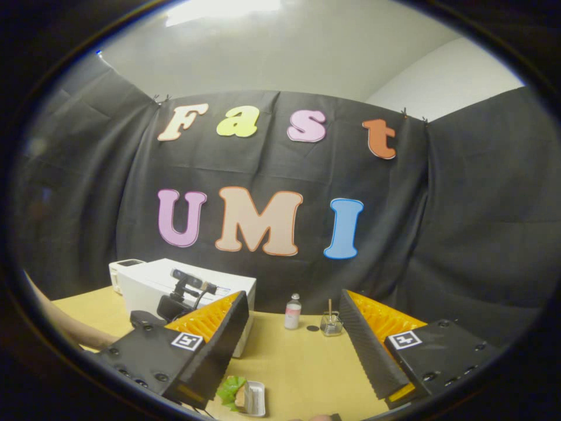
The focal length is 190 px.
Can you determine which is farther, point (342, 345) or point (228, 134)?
point (228, 134)

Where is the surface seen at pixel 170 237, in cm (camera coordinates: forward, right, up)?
(79.0, -54.2, -14.5)

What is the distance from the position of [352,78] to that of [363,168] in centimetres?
179.5

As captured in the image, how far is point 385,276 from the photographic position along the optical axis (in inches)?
29.96

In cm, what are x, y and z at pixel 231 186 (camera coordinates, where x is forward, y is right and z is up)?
(81.7, -22.1, 12.1)

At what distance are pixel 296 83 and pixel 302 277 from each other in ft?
7.76

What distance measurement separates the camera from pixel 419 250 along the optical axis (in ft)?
2.31

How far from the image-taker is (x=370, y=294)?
75.4 centimetres

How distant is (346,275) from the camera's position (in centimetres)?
76.6

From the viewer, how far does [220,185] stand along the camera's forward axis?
81.8 centimetres

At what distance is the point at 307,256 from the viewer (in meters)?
0.78

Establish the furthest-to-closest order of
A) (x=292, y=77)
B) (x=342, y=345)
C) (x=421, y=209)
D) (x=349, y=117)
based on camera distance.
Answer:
(x=292, y=77) → (x=349, y=117) → (x=421, y=209) → (x=342, y=345)

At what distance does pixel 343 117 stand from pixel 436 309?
1178 millimetres

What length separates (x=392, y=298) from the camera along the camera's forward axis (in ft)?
2.44

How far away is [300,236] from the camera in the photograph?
787mm

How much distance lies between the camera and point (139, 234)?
0.80 meters

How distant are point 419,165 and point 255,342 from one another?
1204 millimetres

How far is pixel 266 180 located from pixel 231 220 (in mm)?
251

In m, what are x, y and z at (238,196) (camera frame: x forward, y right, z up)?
(0.808, -0.188, 0.069)

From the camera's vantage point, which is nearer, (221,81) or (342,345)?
(342,345)

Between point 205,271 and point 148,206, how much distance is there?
52.9 centimetres

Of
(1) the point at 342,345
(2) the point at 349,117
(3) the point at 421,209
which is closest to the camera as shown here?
(1) the point at 342,345

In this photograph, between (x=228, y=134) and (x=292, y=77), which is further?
(x=292, y=77)
